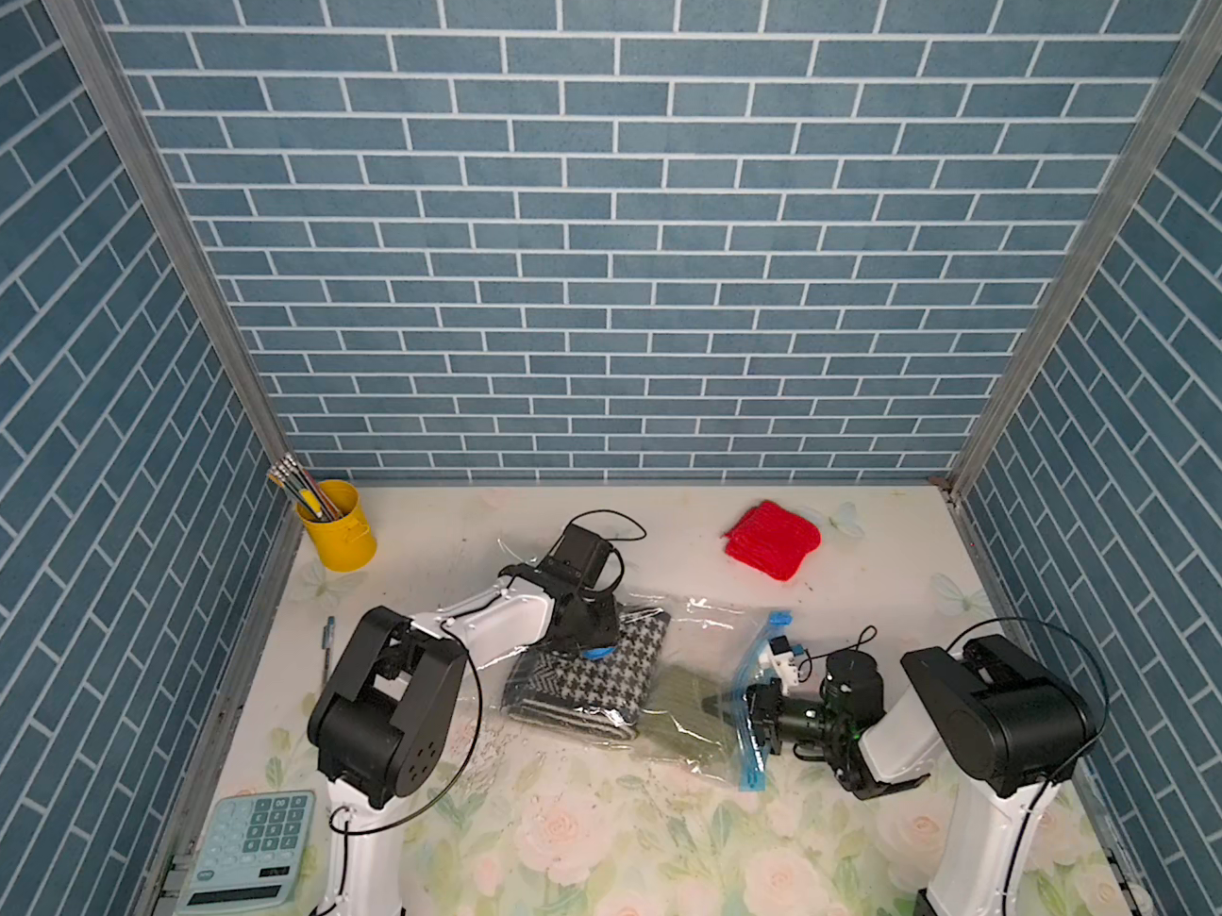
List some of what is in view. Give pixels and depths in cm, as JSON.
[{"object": "red knitted scarf", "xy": [771, 539], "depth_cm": 110.2}, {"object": "yellow pencil cup", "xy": [346, 544], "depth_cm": 105.7}, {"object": "pencils in cup", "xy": [290, 474], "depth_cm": 101.8}]
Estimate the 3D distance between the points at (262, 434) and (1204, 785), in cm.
135.8
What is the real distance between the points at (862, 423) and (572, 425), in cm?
48.9
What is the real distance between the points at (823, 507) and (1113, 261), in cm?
51.4
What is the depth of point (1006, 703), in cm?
55.0
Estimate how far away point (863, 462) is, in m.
1.25
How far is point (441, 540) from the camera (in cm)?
115.4
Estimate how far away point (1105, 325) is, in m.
0.92
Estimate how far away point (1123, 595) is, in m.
0.88
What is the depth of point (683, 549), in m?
1.15
